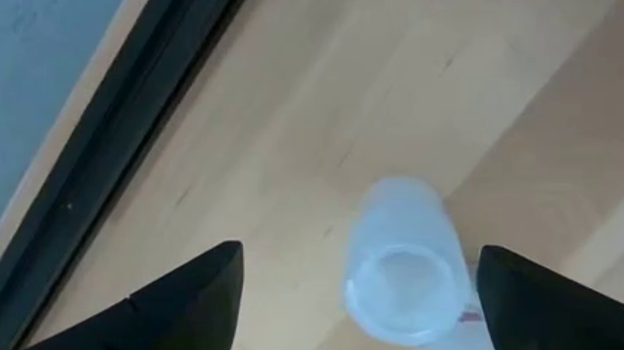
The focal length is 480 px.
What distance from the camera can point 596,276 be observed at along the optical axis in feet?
0.533

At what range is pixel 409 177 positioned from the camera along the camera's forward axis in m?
0.166

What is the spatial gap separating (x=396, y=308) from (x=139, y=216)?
0.111 metres

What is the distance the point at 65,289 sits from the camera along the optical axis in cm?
19.8

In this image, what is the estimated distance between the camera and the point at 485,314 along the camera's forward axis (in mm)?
100

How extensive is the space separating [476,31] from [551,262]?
84 mm

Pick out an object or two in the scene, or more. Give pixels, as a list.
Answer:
- clear bottle (400, 261)

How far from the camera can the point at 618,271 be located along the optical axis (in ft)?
0.528

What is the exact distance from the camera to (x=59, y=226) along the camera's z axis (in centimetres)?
17.8

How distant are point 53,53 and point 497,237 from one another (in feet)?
2.556

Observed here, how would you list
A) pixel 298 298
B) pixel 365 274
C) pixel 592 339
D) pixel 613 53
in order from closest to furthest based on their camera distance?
pixel 592 339 < pixel 365 274 < pixel 613 53 < pixel 298 298

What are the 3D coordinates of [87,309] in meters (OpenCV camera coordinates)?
(-0.095, 0.057, 0.199)

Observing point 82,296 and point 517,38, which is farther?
point 82,296

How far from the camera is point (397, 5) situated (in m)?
0.155

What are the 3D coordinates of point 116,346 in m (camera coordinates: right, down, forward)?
(-0.026, 0.023, 0.062)

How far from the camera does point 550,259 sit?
16.4 centimetres

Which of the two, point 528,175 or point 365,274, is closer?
point 365,274

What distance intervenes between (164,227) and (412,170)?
97 mm
